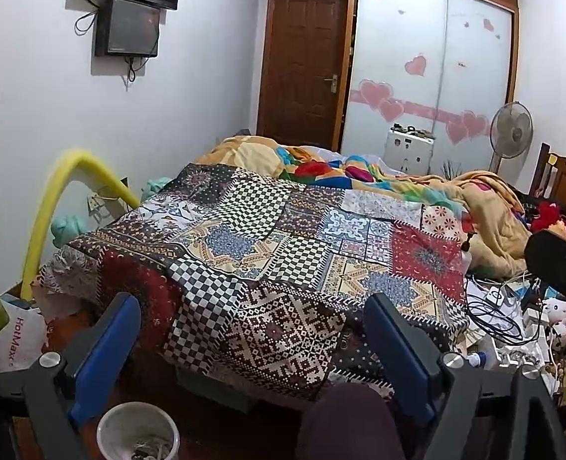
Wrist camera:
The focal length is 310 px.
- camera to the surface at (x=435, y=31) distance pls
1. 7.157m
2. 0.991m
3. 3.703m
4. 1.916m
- 4.
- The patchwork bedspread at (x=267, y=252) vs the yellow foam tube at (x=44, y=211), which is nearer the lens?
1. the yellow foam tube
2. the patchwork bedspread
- 2.
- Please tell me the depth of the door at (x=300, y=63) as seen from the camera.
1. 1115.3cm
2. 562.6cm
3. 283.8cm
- 3.
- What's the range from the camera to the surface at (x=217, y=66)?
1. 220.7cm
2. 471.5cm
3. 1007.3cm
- 1.
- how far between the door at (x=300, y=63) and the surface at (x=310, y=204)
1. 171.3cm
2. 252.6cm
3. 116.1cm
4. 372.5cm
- 2.
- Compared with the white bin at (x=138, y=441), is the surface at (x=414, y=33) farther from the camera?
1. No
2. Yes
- 2.
